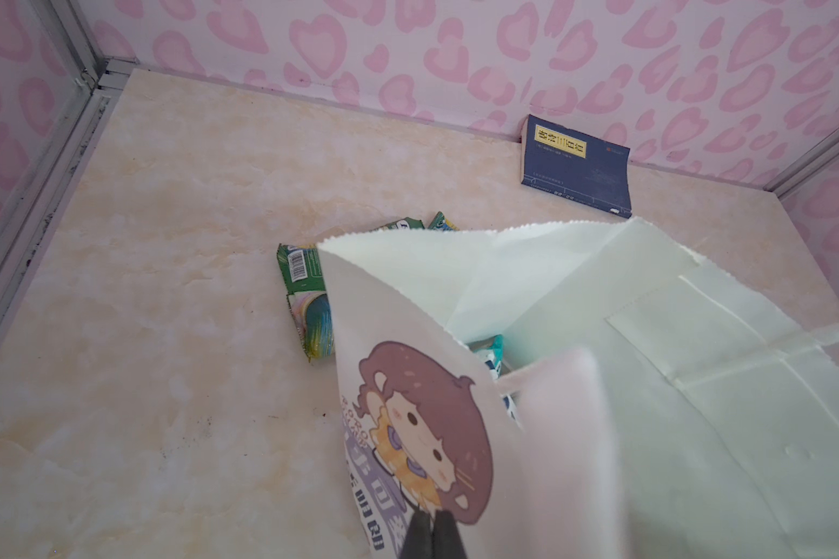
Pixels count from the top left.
To come at the green snack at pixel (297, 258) from its side facing the gripper, should you approach it from its left or right, in the camera's view? Answer in JSON.
Answer:
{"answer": "right"}
If the gripper swept sideways toward the green snack, which of its sides, right or left, would the gripper reach first, as seen from the camera? Answer in JSON.
Answer:
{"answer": "right"}
